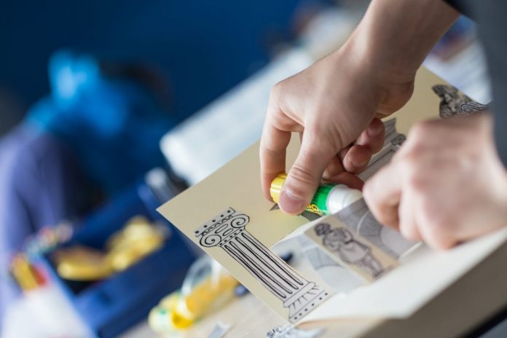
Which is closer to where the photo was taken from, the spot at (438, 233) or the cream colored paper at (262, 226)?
The spot at (438, 233)
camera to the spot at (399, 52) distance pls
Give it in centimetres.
87.3 centimetres
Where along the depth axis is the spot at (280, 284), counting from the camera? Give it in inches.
32.4 inches
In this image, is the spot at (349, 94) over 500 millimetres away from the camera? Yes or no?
Yes
